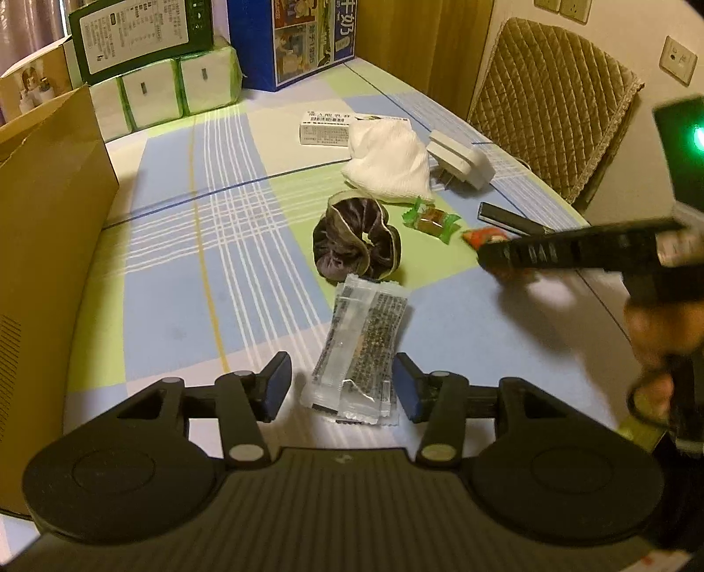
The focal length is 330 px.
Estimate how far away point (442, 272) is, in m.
0.244
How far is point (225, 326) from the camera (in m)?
0.205
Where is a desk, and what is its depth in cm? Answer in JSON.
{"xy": [167, 273], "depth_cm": 23.1}
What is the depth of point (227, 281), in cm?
22.9
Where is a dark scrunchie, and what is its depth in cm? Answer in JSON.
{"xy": [352, 240], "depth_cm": 19.3}
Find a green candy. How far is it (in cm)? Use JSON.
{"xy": [431, 218], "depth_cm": 26.3}
